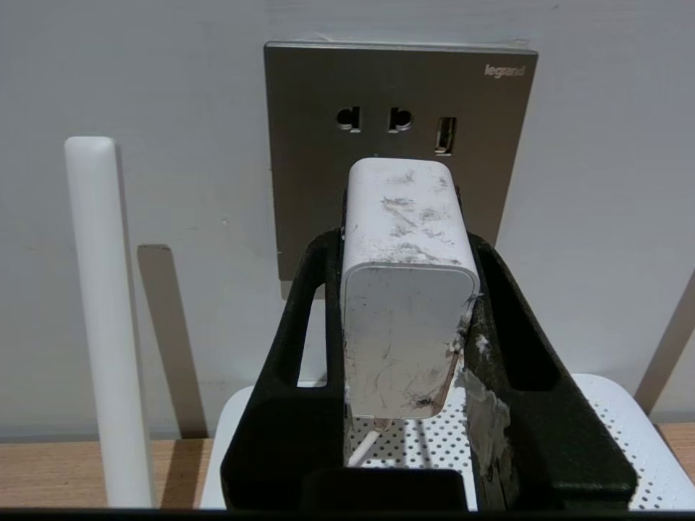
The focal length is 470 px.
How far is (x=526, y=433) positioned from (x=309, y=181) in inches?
4.58

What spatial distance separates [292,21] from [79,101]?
0.246ft

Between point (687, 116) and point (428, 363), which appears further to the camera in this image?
point (687, 116)

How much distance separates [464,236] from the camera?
10.2 cm

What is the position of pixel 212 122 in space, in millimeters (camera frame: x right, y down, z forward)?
(-46, -47, 161)

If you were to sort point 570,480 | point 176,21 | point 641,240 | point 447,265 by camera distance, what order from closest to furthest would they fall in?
1. point 570,480
2. point 447,265
3. point 176,21
4. point 641,240

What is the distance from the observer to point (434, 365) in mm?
111

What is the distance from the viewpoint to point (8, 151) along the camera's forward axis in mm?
163

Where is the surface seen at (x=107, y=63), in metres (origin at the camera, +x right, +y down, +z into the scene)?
(-0.076, -0.063, 0.151)

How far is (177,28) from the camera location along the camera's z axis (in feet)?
0.483

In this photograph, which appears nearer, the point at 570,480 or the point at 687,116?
the point at 570,480

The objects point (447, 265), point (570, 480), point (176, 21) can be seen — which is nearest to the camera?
point (570, 480)

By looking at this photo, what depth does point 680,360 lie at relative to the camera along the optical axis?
9.00 inches

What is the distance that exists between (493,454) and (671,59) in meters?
0.154

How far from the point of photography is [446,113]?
156 millimetres

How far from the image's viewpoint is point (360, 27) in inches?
5.87

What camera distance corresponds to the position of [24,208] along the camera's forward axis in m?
0.173

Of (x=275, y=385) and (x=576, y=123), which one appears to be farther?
(x=576, y=123)

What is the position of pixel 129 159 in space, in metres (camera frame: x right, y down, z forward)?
(-0.076, -0.035, 0.167)

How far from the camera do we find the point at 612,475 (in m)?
0.065

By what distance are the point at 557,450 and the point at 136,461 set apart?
5.07 inches

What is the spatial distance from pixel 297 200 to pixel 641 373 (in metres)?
0.193

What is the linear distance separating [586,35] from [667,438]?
0.706ft
